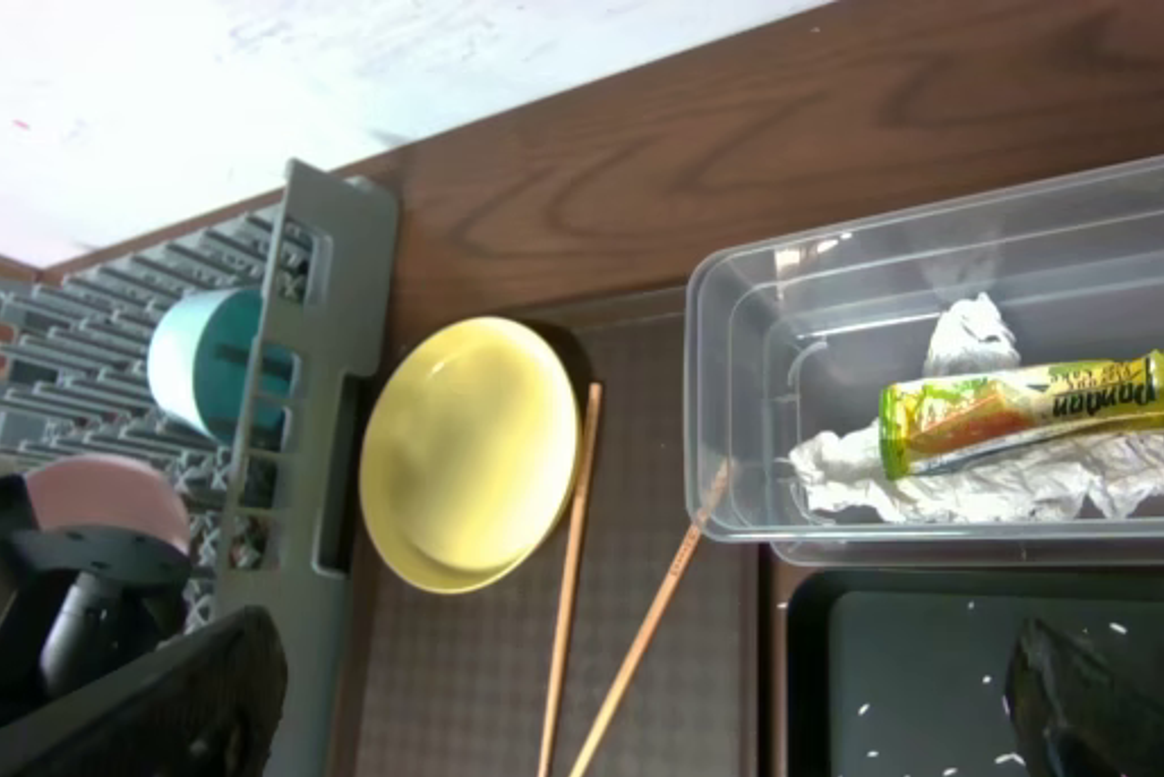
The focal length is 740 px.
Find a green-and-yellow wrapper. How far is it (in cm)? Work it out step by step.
Pixel: (952, 417)
Opposite edges: (1042, 364), (1052, 436)
Size in pixels = sqrt((1052 - 1042)^2 + (436 - 364)^2) = 73 px
Real size: about 3.2 cm
Distance from the camera = focal length * real size / size in pixels = 740 * 3.2 / 73 = 32.4 cm
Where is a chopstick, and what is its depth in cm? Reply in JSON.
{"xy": [594, 388], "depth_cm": 46.8}
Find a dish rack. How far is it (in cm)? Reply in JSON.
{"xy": [57, 336], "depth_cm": 76.5}
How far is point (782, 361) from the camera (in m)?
0.40
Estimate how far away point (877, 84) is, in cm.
43.3
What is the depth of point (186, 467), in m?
0.64
